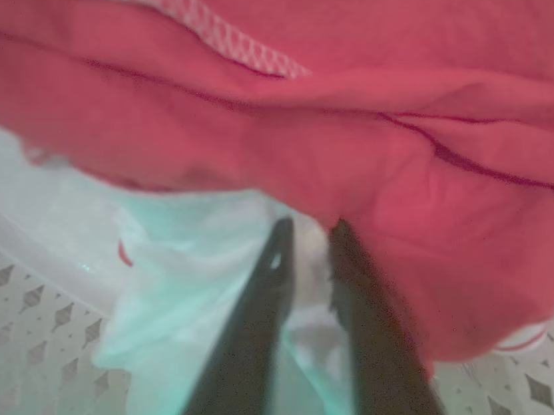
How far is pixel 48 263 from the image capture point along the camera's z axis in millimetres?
142

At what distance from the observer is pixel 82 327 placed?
14.6 centimetres

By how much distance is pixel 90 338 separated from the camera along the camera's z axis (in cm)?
14.6

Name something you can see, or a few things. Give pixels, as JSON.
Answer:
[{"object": "white panel", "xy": [198, 278]}]

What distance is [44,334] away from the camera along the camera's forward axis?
137mm

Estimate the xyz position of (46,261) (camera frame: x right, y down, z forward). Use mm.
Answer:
(-91, 21, 142)

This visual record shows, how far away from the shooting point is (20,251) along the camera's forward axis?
5.46 inches

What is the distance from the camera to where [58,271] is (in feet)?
0.471

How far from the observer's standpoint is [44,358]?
13.4cm

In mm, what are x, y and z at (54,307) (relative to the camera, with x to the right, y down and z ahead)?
(-87, 39, 141)

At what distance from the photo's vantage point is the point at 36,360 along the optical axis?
132 millimetres
